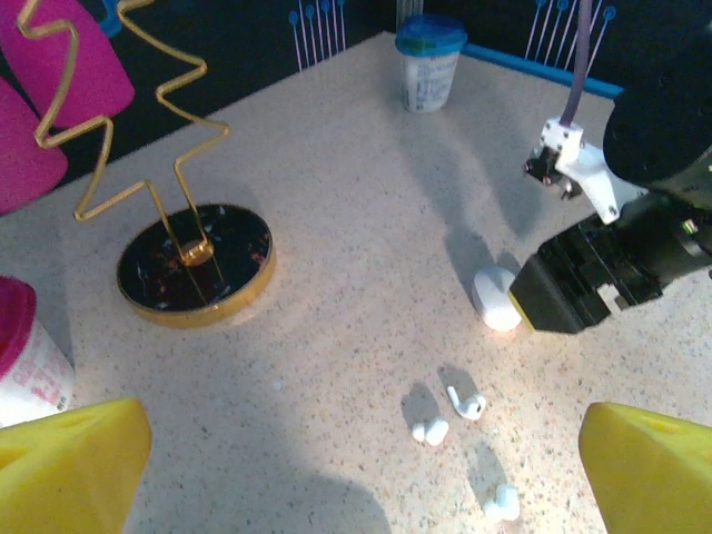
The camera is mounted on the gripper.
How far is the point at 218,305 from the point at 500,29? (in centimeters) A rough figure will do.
Close to 71 centimeters.
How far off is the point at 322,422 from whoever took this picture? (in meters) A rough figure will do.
The depth is 0.34 meters.
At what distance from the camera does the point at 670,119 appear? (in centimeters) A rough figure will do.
Roughly 18 centimeters from the viewpoint.
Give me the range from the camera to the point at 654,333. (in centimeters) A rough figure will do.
Estimated at 38 centimeters.
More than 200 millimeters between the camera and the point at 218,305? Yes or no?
yes
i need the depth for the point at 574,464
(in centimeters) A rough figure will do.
Its depth is about 31 centimeters.
